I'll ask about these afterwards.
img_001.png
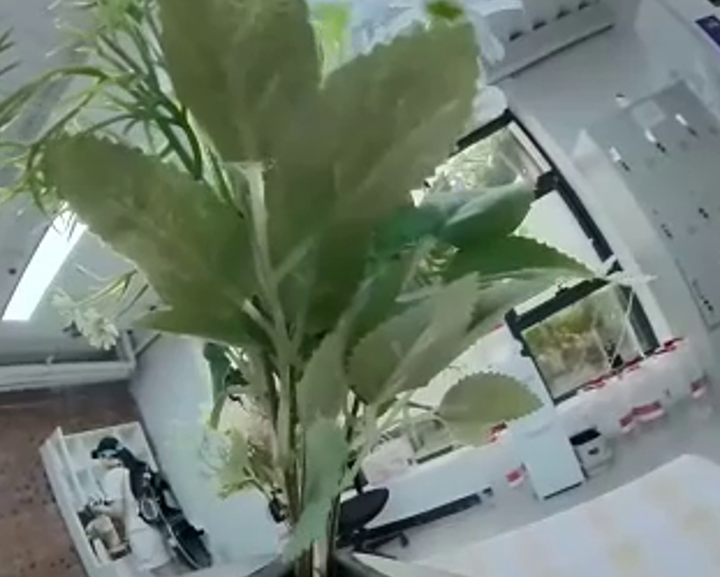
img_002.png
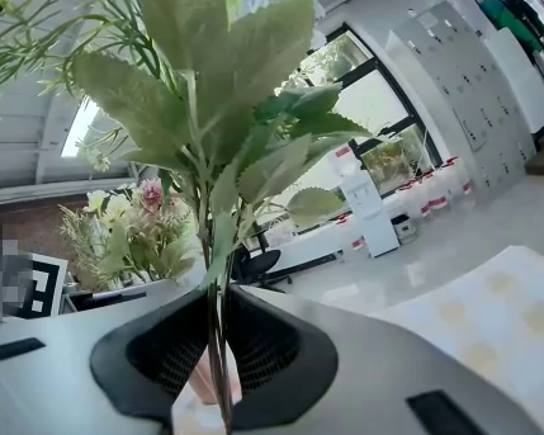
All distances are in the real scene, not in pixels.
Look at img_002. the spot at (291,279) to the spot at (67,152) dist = 10 feet.
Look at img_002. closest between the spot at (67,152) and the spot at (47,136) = The spot at (47,136).
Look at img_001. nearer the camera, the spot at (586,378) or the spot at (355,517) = The spot at (355,517).
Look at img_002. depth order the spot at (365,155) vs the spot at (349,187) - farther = The spot at (365,155).
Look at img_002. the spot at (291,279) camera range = 7 feet.
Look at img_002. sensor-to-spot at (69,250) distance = 6 feet.
